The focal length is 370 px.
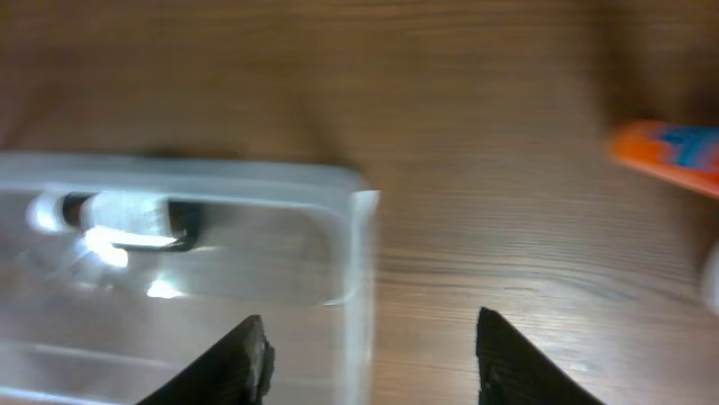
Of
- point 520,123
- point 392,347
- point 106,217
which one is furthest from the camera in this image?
point 392,347

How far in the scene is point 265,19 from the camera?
8.86 inches

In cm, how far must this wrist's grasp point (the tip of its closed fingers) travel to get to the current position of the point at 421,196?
16.1

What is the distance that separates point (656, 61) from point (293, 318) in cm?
29.1

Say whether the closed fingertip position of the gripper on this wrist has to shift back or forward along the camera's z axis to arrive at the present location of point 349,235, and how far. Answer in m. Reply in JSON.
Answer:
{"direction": "forward", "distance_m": 0.166}

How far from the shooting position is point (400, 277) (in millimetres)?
265

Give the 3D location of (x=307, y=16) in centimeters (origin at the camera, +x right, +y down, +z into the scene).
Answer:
(-3.0, -11.3, 22.1)

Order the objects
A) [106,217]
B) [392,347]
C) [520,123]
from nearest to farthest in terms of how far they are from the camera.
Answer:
[520,123] < [106,217] < [392,347]

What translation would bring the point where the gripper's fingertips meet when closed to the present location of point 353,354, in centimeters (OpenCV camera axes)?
(-0.2, 8.8, 19.6)

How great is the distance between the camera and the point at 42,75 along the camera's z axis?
0.257m

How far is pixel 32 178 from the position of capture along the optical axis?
0.284m

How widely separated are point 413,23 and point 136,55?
185 millimetres

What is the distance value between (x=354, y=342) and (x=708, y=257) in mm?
245

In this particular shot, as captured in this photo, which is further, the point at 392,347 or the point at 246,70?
the point at 392,347

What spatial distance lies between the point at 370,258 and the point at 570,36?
0.604ft

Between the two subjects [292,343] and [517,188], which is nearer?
[517,188]

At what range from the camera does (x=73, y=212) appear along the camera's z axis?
0.251 meters

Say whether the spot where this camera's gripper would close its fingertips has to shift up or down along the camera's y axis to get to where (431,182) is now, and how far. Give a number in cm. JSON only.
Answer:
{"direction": "up", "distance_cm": 4.7}

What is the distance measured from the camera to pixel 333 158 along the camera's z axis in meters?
0.245

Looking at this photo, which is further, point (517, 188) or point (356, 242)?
point (356, 242)

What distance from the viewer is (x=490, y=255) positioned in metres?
0.250

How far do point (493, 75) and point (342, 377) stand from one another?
0.253m

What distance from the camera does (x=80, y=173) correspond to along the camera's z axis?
277 millimetres

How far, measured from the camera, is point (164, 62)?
0.242 m

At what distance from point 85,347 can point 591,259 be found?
1.396ft

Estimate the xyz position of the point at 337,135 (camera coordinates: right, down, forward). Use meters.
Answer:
(-0.012, -0.043, 0.240)

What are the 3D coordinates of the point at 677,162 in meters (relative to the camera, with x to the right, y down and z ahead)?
(0.145, -0.017, 0.163)
